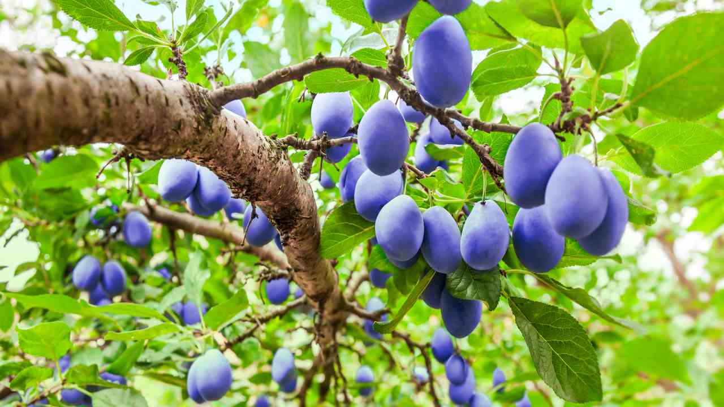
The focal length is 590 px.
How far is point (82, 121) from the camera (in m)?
0.21
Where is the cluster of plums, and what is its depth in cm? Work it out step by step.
Pixel: (560, 200)
Edges: (516, 134), (599, 255)
Apparent size = √((599 - 516)² + (255 - 134)²) = 147 px
Actual size ≈ 6.0 cm
Distance from the camera = focal length × actual size / apparent size = 590 × 6.0 / 147 = 24.1 cm
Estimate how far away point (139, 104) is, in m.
0.23
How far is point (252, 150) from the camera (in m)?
0.30
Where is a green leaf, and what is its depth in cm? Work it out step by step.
Pixel: (559, 350)
Edges: (518, 297), (594, 401)
Apparent size = √((594 - 518)² + (401 - 297)²) = 129 px
Actual size ≈ 6.7 cm
Distance from the camera = focal length × actual size / apparent size = 590 × 6.7 / 129 = 30.6 cm
